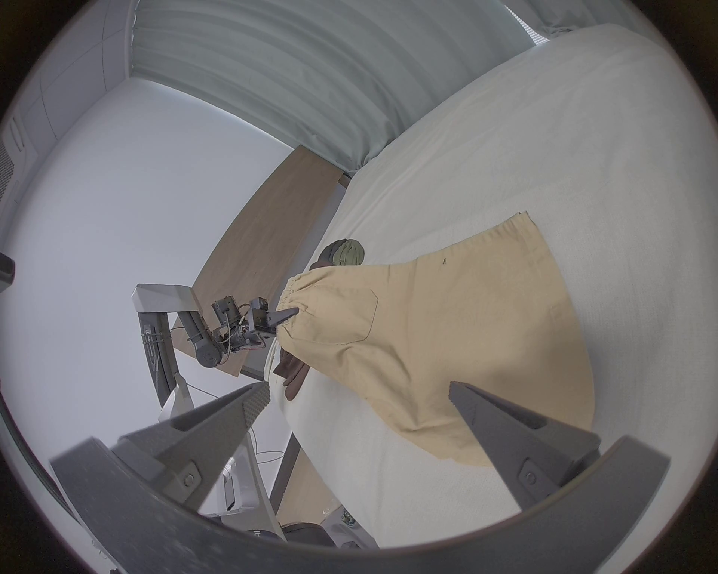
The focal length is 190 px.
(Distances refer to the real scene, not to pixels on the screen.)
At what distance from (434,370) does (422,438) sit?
0.081m

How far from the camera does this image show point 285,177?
43.49 inches

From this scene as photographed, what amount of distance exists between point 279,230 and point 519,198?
1090mm

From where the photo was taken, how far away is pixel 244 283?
900 millimetres

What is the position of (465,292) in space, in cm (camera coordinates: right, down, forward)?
(13.9, 0.5, 23.1)

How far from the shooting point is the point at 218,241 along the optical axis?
2.935 ft

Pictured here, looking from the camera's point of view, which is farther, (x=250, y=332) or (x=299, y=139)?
(x=299, y=139)

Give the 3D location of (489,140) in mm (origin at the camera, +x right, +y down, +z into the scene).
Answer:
(282, -318, 303)

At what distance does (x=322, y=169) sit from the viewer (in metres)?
1.247

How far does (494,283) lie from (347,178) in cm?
144.1

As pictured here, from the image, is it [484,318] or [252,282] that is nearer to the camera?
[484,318]

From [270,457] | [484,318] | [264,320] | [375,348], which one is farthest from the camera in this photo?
[270,457]

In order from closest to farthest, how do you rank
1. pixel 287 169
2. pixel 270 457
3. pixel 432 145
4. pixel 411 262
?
pixel 411 262, pixel 432 145, pixel 270 457, pixel 287 169

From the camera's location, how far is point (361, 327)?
1.096 ft

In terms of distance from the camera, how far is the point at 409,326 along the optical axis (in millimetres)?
275

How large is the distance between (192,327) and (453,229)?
0.560 m

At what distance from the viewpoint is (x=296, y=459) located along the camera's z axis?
925 millimetres

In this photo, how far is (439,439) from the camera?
163 mm

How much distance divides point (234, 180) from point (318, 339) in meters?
1.210

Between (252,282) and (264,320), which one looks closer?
(264,320)

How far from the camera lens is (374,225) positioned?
22.86 inches

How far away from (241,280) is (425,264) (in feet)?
3.018

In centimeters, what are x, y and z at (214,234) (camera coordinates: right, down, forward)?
(-78.4, -29.2, 88.9)
